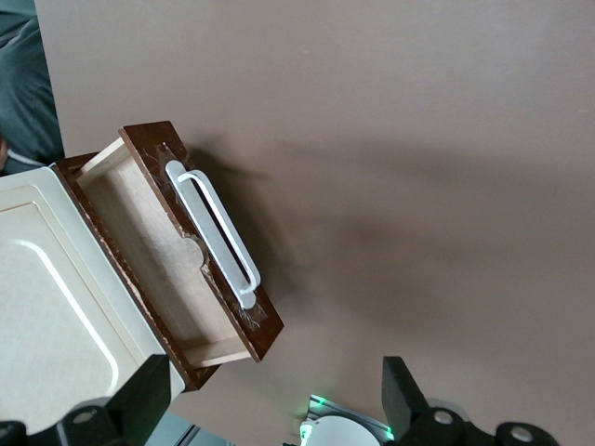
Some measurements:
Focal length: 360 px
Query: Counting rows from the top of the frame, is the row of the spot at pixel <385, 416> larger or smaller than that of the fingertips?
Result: larger
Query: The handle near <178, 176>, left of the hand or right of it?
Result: left
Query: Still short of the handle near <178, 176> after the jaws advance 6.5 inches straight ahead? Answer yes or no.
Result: yes
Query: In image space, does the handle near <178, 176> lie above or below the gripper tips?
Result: above
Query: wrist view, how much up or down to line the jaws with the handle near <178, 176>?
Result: 2.7 inches up
